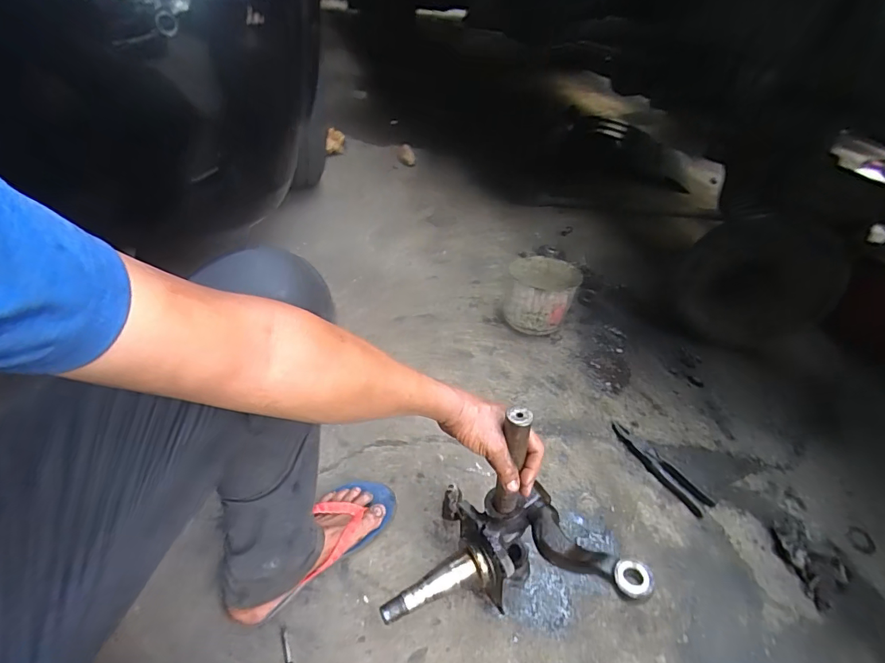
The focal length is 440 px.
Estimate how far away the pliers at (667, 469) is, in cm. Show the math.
Edges: (611, 423), (709, 507)
Real size across the line of sight ≈ 25.7 cm
Size in pixels = √((709 − 611)² + (507 − 423)²) = 129 px
Depth = focal length × real size ÷ size in pixels = 440 × 25.7 ÷ 129 = 87.7 cm
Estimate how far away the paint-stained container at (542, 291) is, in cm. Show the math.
Edges: (503, 296), (575, 296)
Real size across the line of sight ≈ 17.8 cm
Size in pixels = 575 − 503 = 72 px
Depth = focal length × real size ÷ size in pixels = 440 × 17.8 ÷ 72 = 108.8 cm
